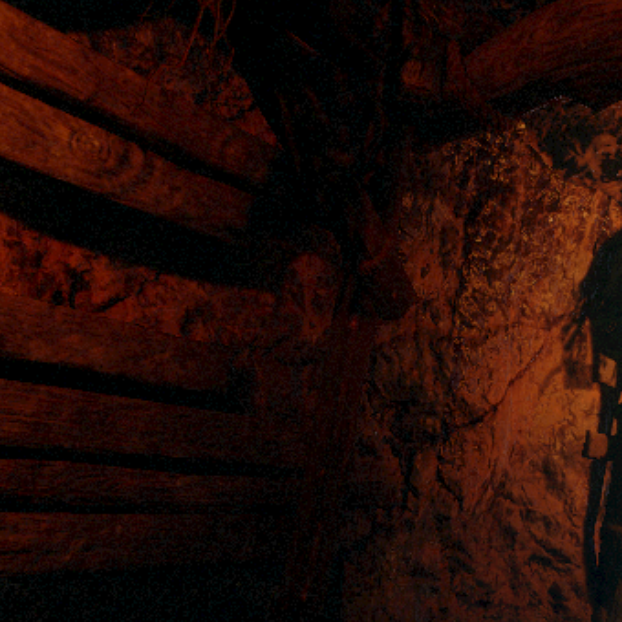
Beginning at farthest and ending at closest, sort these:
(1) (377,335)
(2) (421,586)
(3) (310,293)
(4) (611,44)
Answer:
(2) (421,586)
(1) (377,335)
(3) (310,293)
(4) (611,44)

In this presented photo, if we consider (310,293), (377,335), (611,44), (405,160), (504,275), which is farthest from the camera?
(504,275)

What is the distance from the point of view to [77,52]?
2.55 m

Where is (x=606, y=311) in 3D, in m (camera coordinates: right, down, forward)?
(2.91, 0.00, 5.43)

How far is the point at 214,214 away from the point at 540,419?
11.5 ft

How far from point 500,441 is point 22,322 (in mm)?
3367

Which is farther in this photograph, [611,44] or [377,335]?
[377,335]

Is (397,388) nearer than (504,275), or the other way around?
(397,388)

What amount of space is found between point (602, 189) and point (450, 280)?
6.46ft

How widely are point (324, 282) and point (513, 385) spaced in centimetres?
216

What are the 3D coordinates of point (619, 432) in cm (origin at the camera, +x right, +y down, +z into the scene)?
(294, 114, 507)

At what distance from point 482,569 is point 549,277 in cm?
262

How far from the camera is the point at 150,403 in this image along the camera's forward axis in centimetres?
263

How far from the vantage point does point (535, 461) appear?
4896mm

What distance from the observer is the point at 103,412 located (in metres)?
2.51

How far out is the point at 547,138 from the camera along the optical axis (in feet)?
14.7

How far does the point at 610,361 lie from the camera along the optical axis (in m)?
5.07

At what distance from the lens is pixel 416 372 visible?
3.98 m

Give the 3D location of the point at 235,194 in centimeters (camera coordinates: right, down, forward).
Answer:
(-31, -50, 290)

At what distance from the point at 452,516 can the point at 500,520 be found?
0.81 m

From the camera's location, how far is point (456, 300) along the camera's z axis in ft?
13.9

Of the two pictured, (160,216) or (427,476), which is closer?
(160,216)

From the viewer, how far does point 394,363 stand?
386 centimetres
